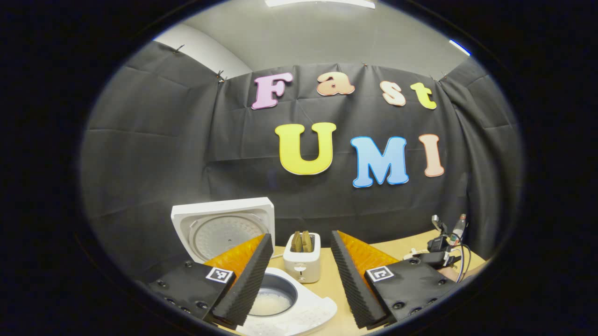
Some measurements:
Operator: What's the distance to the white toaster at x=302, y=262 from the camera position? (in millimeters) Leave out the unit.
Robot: 426
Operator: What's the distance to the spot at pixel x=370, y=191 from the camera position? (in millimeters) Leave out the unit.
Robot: 790
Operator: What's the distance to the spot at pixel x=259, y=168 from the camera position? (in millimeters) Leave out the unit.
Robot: 881
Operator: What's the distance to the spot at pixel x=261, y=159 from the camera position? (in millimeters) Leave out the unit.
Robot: 880
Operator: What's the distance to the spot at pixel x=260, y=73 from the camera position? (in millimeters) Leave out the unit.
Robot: 949
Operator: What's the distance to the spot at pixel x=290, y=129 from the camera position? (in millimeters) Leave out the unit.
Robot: 868
